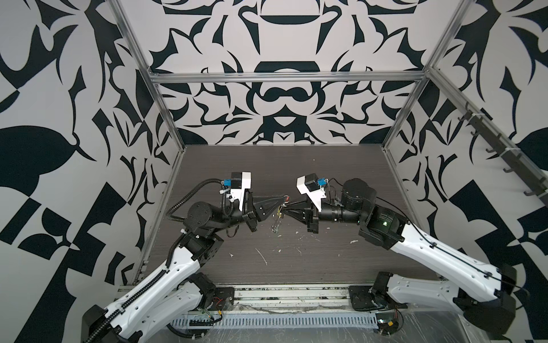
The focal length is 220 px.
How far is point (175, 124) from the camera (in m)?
1.16
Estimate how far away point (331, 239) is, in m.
0.89
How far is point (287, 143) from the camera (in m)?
1.26
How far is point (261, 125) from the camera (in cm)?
118.0
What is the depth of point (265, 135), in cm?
123.7
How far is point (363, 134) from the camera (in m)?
1.23
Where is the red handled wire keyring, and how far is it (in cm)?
(292, 236), 89.7 cm
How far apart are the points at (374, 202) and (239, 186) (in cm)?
30.5
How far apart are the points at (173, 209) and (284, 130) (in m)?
0.86
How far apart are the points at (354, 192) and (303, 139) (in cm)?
79.8
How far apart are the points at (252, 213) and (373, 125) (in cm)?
98.0
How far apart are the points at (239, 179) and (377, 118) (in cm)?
95.6
